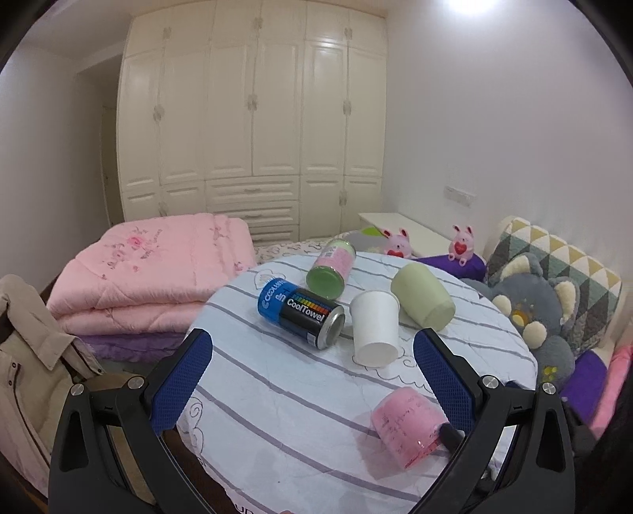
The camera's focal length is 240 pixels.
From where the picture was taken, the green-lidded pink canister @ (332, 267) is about 0.390 m away.
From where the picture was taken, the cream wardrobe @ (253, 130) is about 1.675 m away.
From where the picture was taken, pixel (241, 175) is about 1.812 m away.
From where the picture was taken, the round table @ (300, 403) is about 0.230 m away.
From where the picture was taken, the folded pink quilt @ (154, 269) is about 0.772 m away.
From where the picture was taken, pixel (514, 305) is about 0.624 m away.
